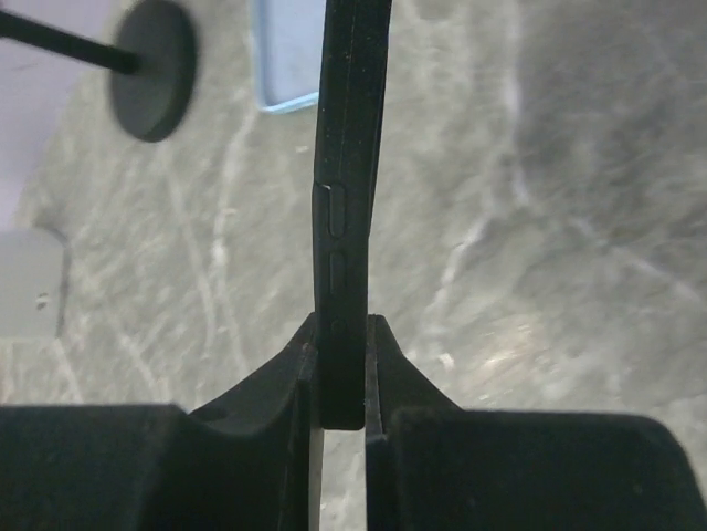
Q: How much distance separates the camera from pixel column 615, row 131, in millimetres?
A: 193 millimetres
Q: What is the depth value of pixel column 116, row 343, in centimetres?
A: 43 centimetres
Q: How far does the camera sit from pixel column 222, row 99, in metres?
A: 0.34 metres
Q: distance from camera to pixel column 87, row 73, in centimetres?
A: 46 centimetres
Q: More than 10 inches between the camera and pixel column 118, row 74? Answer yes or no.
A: Yes
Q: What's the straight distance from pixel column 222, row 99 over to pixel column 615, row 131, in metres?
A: 0.26 metres
